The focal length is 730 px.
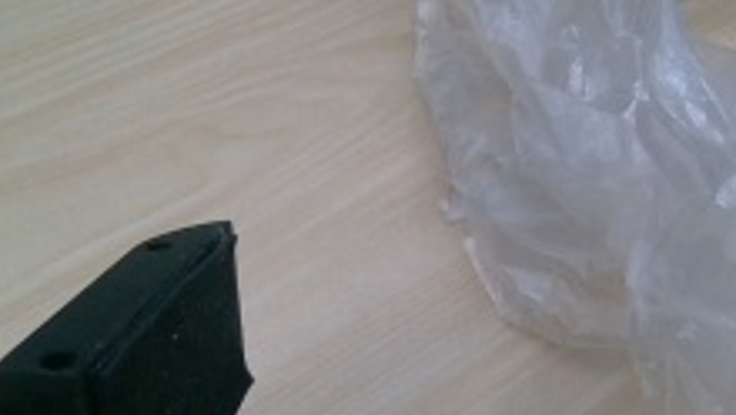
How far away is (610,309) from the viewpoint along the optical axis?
7.25 inches

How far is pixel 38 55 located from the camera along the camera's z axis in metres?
0.272

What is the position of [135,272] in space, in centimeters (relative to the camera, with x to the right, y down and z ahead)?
(-2.7, 0.8, 9.1)

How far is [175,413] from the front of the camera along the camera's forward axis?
0.282ft

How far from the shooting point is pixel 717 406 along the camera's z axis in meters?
0.150

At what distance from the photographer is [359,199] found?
22.9 centimetres

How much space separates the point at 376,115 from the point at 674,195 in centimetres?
11.6

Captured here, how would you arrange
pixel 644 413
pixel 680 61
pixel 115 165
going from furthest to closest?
pixel 115 165 → pixel 644 413 → pixel 680 61

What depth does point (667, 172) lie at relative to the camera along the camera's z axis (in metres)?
0.157

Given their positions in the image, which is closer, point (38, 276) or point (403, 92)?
point (38, 276)

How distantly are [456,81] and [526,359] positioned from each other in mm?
91

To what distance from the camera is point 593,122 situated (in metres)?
0.167

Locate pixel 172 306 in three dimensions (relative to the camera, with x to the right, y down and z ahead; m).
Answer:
(-0.022, 0.011, 0.087)

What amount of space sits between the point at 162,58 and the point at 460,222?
12.2cm

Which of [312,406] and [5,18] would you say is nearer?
[312,406]

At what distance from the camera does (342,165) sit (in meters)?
0.237

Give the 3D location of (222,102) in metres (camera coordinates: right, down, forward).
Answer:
(-0.047, -0.035, 0.255)

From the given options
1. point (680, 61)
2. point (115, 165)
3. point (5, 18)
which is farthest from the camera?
point (5, 18)

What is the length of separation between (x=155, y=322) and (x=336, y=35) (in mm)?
203

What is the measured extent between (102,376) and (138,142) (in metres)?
0.184

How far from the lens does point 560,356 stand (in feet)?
0.640

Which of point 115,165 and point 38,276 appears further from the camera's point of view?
point 115,165

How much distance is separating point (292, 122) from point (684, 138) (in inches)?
5.23
